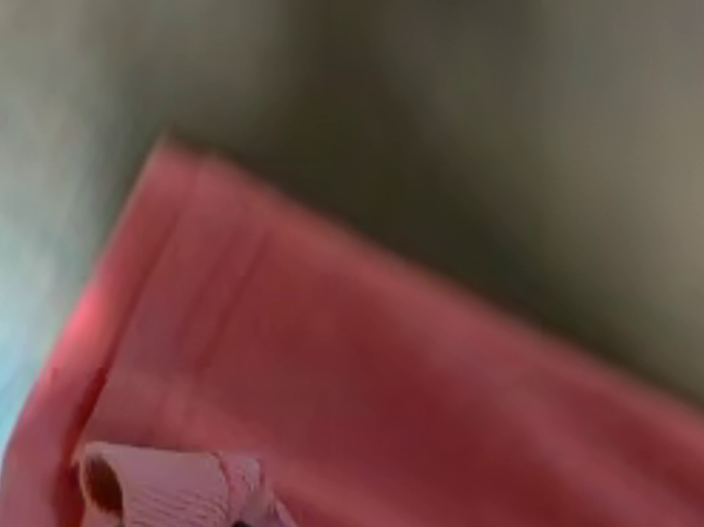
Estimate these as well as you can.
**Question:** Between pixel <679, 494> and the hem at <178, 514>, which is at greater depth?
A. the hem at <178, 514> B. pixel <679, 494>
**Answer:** B.

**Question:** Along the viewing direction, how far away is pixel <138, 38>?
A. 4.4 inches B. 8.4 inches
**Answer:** B.

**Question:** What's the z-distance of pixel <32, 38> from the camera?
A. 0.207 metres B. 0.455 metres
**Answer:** A.

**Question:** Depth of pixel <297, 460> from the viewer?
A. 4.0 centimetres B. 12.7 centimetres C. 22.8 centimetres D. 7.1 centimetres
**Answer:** C.

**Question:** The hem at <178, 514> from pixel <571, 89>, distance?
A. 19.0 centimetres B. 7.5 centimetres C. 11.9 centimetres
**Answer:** A.

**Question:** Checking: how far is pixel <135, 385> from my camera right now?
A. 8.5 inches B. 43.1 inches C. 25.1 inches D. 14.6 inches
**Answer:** A.

